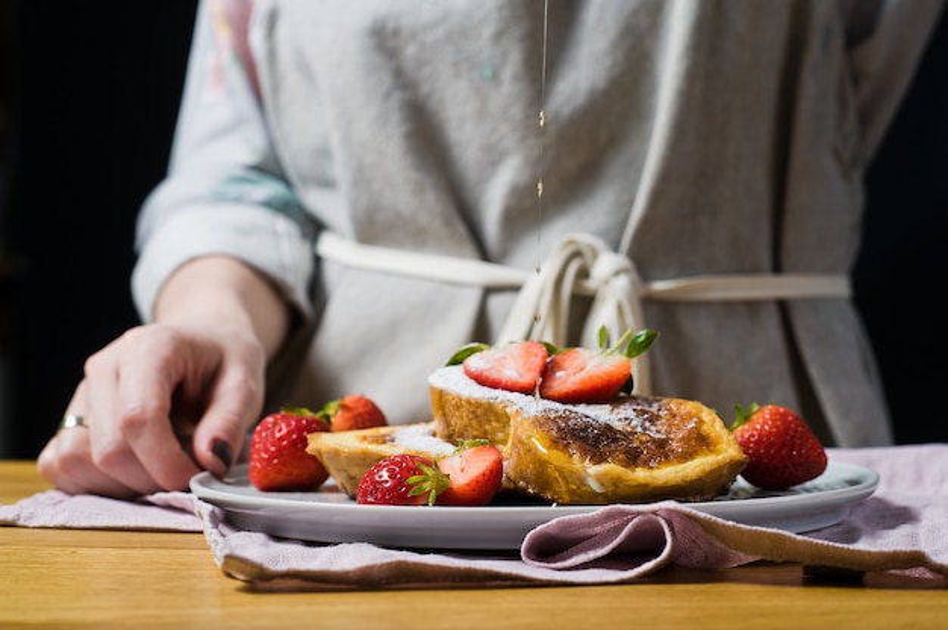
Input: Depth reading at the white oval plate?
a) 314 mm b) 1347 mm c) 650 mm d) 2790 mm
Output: c
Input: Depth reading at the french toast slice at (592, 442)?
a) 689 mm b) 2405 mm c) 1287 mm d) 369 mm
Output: a
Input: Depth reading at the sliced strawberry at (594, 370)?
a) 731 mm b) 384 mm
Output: a
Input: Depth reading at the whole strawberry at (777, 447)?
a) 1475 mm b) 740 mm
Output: b
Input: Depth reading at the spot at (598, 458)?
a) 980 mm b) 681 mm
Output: b
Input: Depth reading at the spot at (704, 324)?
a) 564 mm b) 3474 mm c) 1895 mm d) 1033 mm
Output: d
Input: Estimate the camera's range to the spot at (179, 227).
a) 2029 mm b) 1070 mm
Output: b
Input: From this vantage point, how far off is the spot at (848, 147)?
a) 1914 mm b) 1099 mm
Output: b
